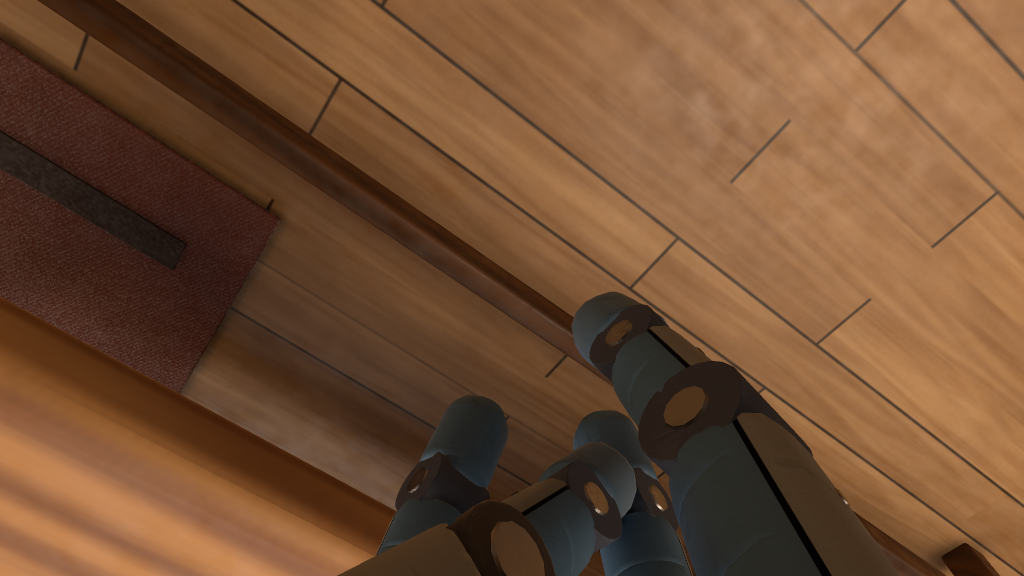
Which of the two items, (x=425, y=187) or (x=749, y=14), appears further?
(x=425, y=187)

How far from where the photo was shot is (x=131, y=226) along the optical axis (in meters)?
1.039

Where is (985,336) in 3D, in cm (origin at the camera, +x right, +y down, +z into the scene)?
(91.2, 9.3, 108.0)

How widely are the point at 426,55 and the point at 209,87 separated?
335mm

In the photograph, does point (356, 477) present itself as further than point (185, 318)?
Yes

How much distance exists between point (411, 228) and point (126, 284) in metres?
0.698

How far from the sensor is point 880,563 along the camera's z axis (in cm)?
5.2

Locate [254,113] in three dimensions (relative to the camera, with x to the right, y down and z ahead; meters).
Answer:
(-0.333, -0.226, 0.725)

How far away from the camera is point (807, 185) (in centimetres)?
96.8

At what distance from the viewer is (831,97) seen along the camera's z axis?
904 millimetres

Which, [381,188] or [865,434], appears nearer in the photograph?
[381,188]

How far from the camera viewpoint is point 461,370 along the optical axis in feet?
3.840

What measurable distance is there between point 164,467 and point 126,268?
3.315 feet

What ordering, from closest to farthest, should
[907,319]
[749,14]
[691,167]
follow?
1. [749,14]
2. [691,167]
3. [907,319]

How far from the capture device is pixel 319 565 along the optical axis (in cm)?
28.6

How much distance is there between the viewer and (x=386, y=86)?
928mm

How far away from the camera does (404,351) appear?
45.52 inches

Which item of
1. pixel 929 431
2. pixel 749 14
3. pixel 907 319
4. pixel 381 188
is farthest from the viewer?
pixel 929 431

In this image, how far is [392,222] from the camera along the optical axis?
777 millimetres

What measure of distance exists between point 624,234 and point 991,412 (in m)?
0.870

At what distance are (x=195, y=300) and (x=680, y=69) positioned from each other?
0.993 metres

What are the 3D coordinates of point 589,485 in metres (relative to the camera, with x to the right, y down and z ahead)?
(0.015, 0.038, 0.109)

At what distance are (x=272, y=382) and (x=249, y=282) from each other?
0.239 meters
